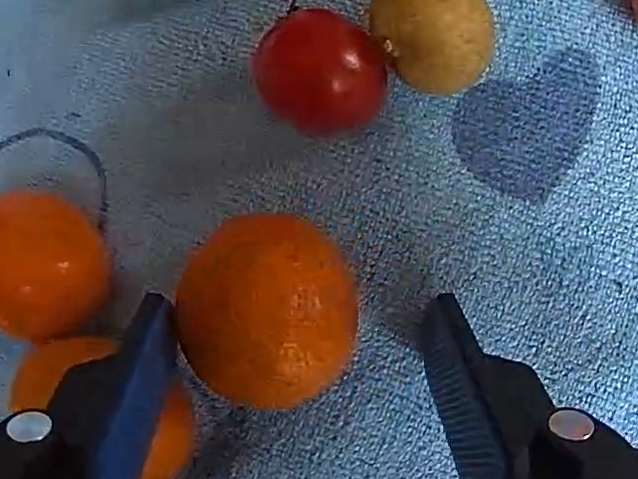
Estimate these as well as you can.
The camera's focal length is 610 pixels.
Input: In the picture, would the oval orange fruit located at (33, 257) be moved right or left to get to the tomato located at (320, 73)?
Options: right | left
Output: right
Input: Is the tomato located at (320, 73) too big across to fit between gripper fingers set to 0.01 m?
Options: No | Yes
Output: Yes
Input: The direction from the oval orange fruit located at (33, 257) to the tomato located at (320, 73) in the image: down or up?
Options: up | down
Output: up
